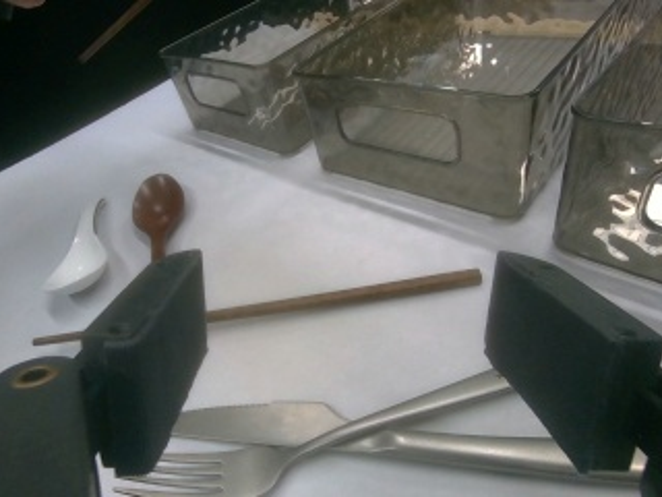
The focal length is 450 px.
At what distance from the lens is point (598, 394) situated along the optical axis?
0.228 feet

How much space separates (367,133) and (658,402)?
249 mm

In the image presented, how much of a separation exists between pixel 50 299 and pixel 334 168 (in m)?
0.216

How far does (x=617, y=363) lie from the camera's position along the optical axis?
0.067 meters

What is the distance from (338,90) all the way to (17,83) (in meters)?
1.057

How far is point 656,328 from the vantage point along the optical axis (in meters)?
0.197

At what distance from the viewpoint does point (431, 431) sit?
0.591ft

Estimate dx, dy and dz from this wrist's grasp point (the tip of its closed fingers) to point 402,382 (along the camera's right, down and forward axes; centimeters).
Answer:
(2.9, 5.3, 8.9)

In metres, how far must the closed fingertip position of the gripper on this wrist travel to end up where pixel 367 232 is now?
0.168

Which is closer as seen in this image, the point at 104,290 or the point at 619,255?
the point at 619,255

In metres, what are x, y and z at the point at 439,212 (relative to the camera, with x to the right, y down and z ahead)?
(0.066, -0.022, 0.279)

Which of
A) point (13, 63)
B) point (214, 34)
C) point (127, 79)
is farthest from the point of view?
point (127, 79)

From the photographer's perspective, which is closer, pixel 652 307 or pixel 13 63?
pixel 652 307

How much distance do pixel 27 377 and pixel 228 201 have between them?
280mm

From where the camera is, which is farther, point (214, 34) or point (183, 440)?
point (214, 34)

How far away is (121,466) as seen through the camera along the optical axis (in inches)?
2.73

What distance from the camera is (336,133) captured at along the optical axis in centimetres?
30.0

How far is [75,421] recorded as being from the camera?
5.5 centimetres

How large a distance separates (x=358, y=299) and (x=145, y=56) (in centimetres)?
112.8

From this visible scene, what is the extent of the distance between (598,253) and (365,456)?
0.145 meters

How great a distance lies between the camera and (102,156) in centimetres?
44.3

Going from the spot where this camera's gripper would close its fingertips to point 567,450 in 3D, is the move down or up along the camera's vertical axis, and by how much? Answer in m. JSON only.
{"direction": "down", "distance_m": 0.027}

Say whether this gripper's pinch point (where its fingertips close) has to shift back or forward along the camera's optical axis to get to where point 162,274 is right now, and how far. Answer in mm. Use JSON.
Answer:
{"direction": "back", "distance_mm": 27}

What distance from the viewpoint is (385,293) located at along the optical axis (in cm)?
23.9

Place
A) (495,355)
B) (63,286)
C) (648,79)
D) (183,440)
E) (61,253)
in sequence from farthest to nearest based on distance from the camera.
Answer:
(61,253) → (63,286) → (648,79) → (183,440) → (495,355)

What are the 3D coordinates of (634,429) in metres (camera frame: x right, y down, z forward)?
(0.045, 0.027, 0.070)

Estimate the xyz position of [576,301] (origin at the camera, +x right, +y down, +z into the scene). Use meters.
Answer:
(0.041, 0.009, 0.077)
